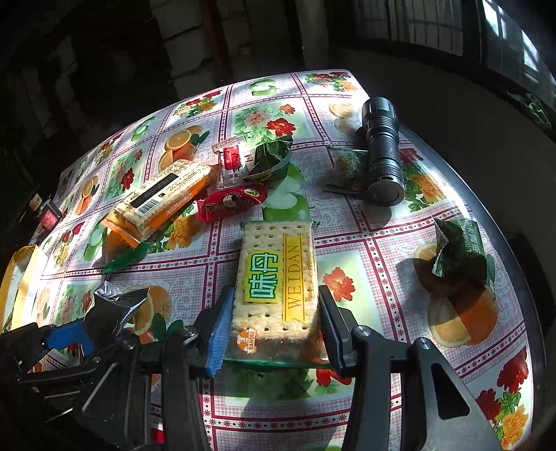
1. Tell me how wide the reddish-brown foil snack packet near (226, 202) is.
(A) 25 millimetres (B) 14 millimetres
A
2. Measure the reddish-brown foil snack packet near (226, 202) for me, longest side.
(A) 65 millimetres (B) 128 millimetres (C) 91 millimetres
A
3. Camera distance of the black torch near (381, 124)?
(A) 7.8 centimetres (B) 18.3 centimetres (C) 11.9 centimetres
B
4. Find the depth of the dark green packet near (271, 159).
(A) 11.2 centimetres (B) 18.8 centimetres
B
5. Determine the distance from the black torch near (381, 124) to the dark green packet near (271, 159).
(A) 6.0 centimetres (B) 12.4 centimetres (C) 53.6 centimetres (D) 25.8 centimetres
B
